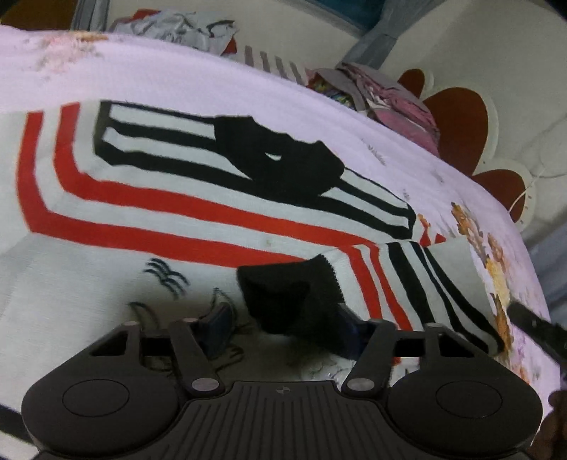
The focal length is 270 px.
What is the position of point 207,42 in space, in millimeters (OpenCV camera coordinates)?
(-363, -952, 938)

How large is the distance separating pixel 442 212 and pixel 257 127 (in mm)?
369

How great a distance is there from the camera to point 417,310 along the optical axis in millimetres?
231

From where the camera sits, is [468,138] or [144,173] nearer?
[144,173]

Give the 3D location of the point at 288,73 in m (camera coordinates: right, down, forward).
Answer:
(0.019, -1.007, 1.321)

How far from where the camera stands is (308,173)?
28.2 cm

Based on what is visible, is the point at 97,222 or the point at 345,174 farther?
the point at 345,174

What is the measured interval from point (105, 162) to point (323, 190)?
0.214 metres

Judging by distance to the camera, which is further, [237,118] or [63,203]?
[237,118]

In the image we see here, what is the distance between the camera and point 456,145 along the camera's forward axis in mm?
1183

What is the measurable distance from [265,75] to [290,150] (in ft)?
0.724

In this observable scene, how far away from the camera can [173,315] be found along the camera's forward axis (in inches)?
5.79

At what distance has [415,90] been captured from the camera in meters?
1.469

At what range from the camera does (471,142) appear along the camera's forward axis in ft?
3.604

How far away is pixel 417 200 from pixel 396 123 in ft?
2.321

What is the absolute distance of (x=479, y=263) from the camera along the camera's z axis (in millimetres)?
411

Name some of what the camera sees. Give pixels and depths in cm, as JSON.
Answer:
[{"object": "black cuff", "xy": [291, 297], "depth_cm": 17.6}, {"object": "red scalloped headboard", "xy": [457, 127], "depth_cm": 117.3}, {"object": "pink floral bedsheet", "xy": [212, 78], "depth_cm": 31.5}, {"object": "small white sweater", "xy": [149, 197], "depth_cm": 17.8}, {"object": "black collar", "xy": [283, 166], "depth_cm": 26.9}]

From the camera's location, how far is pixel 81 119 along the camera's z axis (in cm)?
17.3
